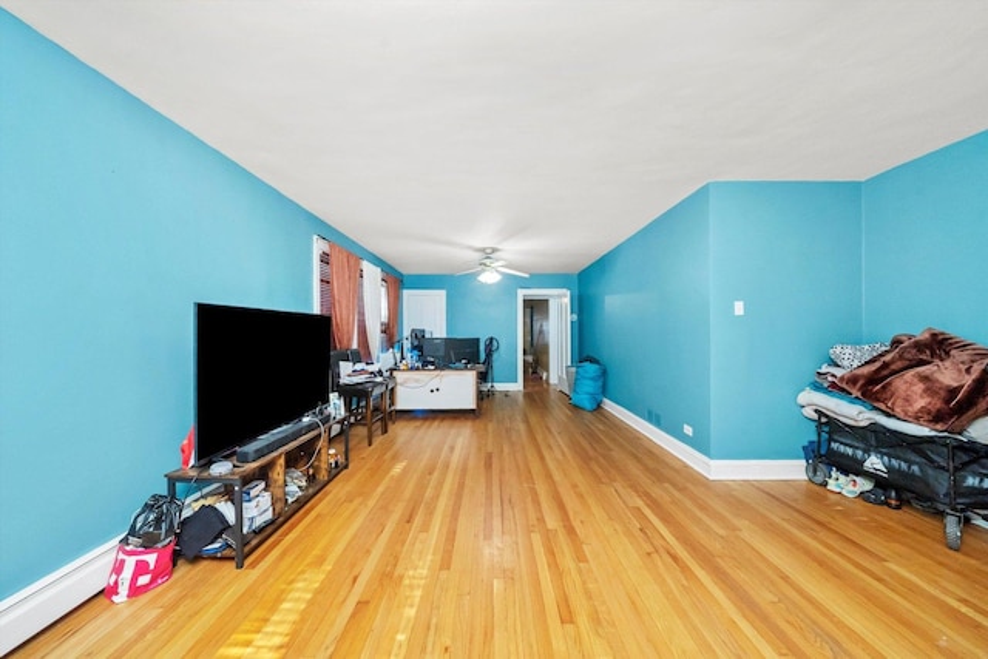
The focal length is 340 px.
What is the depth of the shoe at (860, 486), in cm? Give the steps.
Edges: (843, 486), (874, 486)
True size across the view ≈ 23.9 cm
Size in the image = 874 - 843 = 31 px
Depth = focal length · true size / size in the image = 340 · 23.9 / 31 = 262.1 cm
